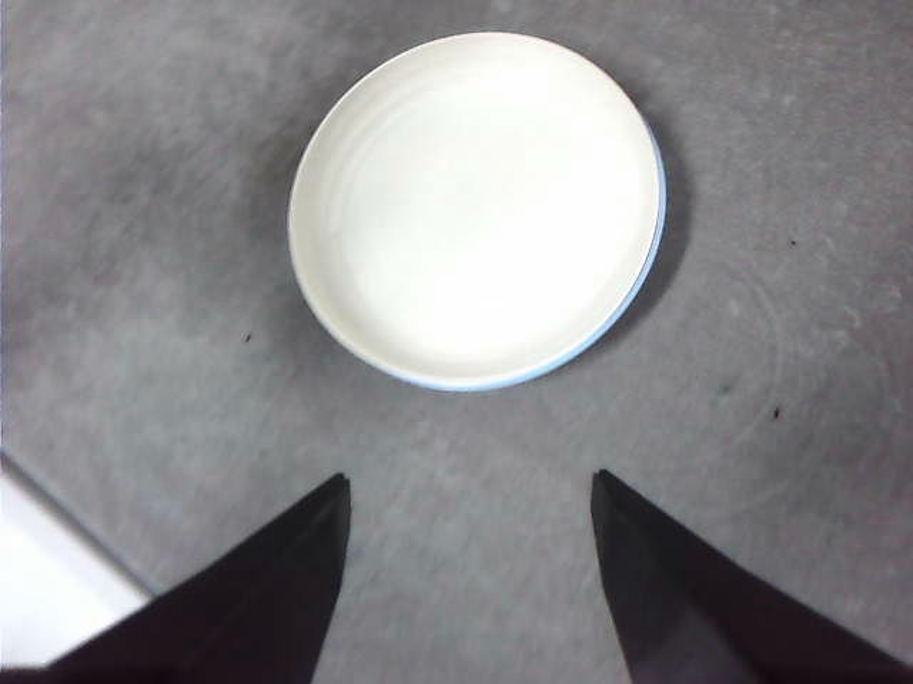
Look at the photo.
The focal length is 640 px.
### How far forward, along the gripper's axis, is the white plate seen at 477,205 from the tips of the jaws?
Close to 0.271 metres.

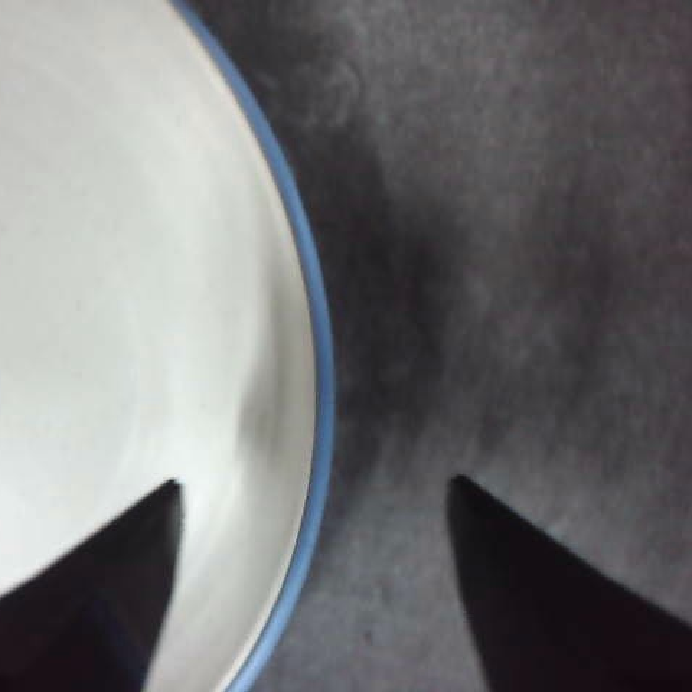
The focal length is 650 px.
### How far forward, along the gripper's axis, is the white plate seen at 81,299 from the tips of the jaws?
Close to 0.041 metres.

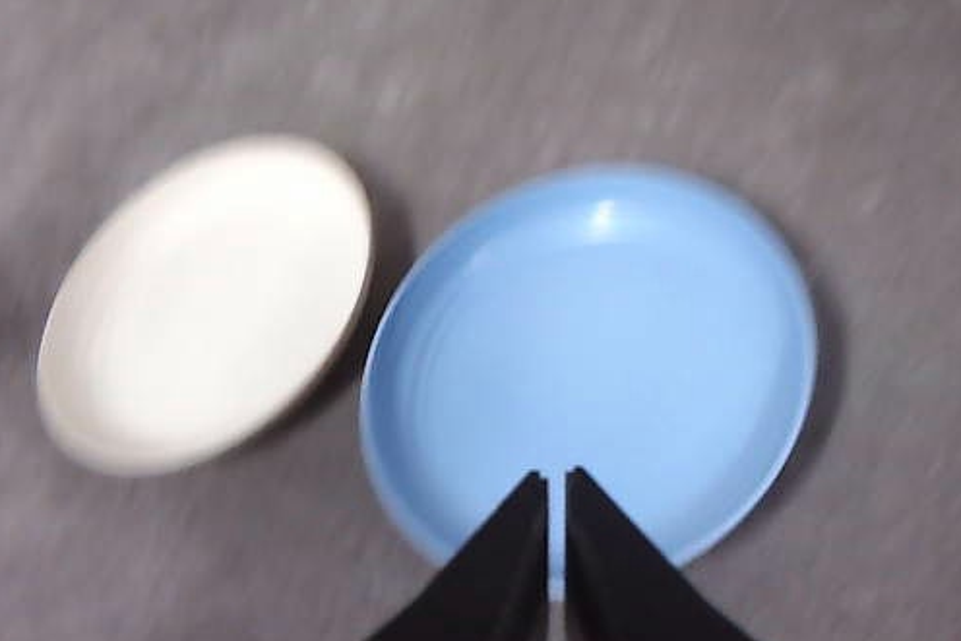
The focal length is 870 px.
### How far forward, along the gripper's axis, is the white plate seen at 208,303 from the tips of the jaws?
Close to 0.346 metres.

